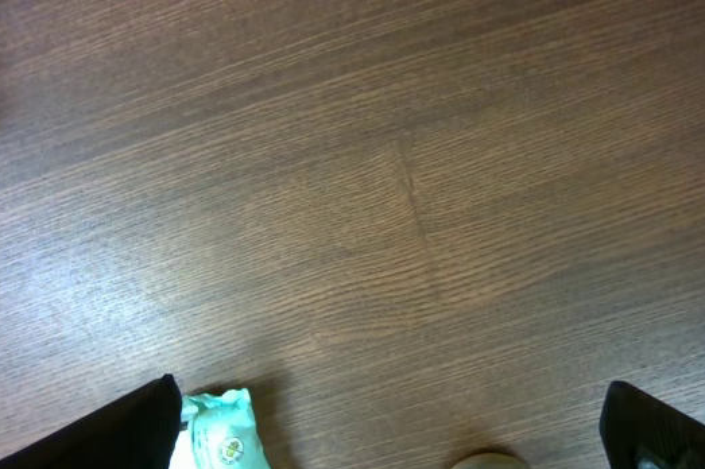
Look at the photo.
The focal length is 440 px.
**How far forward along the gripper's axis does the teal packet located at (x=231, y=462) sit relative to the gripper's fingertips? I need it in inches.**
3.1 in

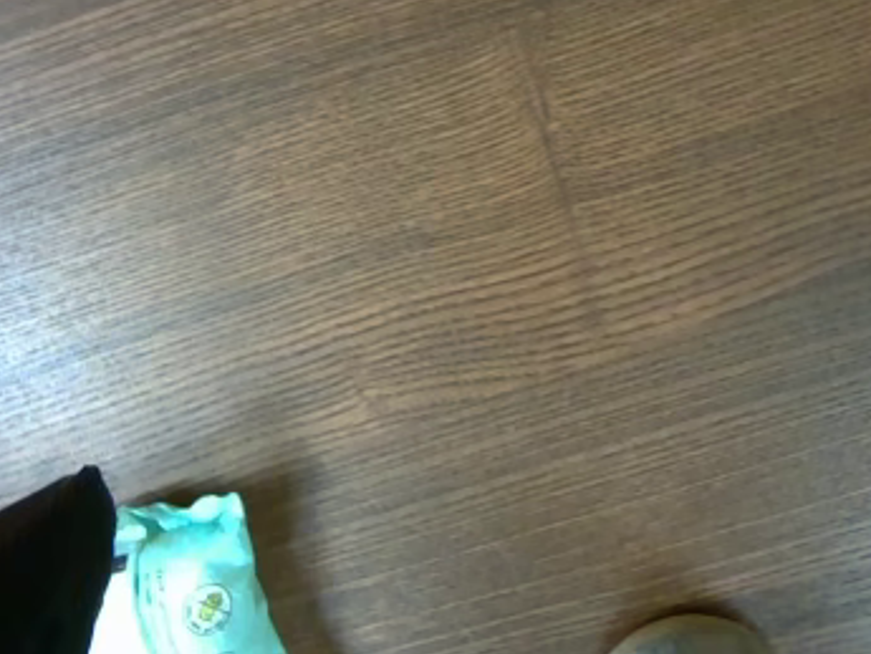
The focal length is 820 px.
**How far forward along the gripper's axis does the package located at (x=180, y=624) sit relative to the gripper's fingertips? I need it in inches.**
3.1 in

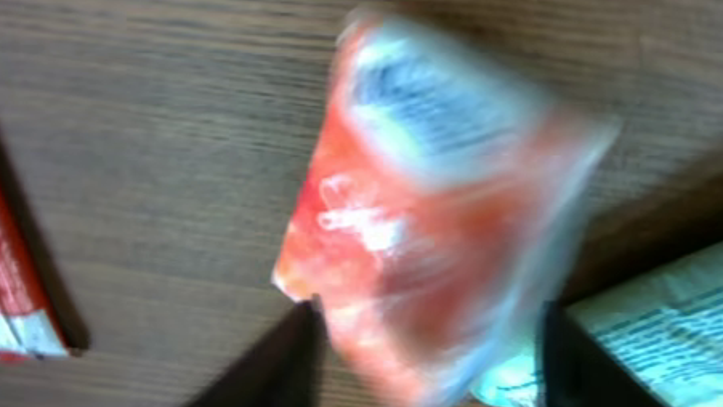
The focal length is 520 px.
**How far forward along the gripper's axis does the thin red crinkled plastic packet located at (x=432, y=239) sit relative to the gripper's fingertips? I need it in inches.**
0.3 in

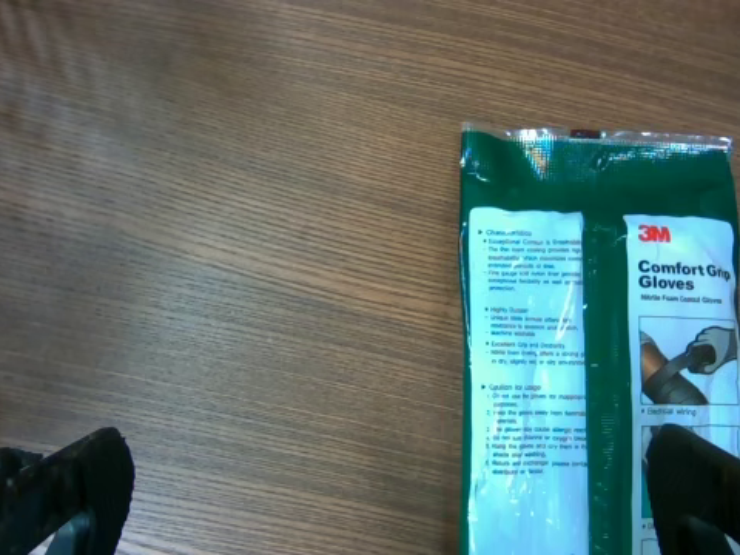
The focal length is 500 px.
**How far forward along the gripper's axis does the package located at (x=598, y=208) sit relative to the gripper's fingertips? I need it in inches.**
6.1 in

